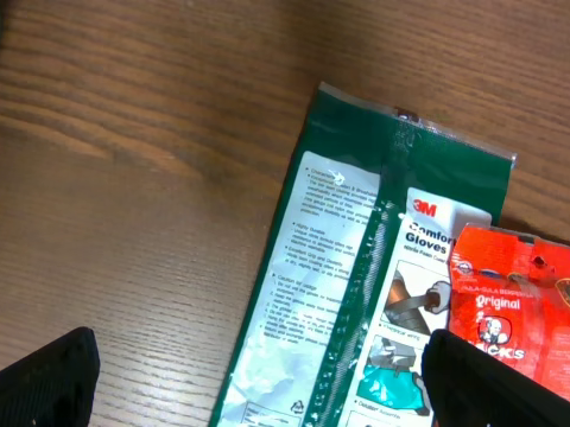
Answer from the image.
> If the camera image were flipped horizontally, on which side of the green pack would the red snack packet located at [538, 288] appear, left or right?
left
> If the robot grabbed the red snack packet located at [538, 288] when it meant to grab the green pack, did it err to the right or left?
right
